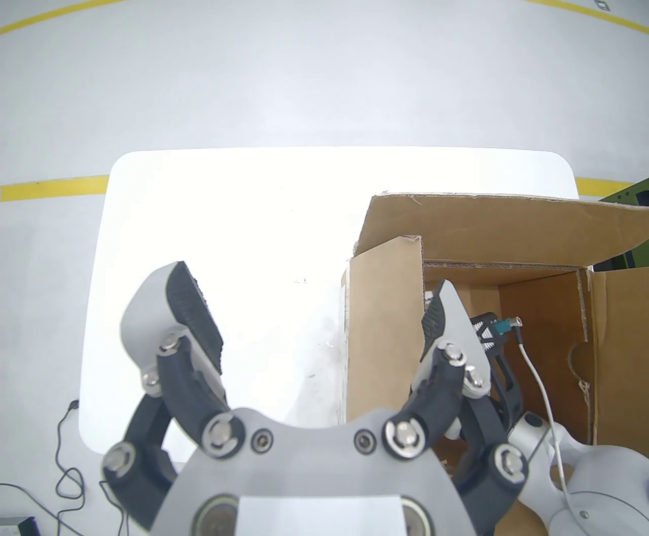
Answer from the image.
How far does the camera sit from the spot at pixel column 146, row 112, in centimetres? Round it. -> 122
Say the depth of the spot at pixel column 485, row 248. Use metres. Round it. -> 0.24
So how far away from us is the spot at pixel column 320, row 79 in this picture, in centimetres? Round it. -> 125
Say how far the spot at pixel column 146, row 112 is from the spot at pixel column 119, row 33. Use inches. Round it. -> 29
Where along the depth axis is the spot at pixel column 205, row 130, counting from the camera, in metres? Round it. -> 1.20
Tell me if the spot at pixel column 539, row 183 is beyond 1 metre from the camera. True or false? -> False
